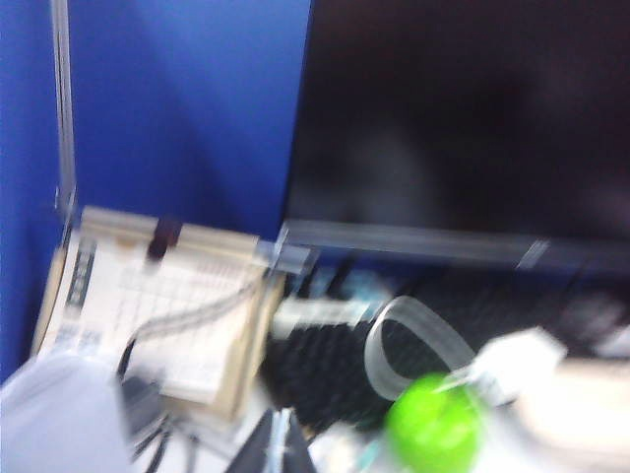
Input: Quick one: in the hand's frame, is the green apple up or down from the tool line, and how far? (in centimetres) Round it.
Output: 23 down
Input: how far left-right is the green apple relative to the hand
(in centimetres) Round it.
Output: 10 to the right
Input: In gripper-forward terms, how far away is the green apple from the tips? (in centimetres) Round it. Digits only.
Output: 18
